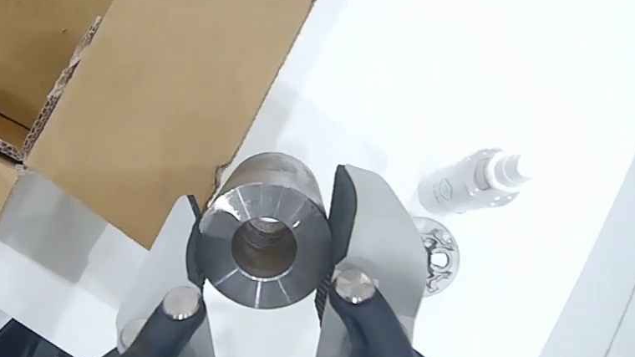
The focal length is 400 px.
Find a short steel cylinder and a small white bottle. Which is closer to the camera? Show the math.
Short steel cylinder: at (265, 243), depth ≈ 12.0 cm
Small white bottle: at (467, 179), depth ≈ 26.0 cm
Depths: 12.0 < 26.0
Closer: short steel cylinder
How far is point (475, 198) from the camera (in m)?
0.265
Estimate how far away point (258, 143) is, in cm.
36.6
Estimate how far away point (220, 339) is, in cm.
35.4
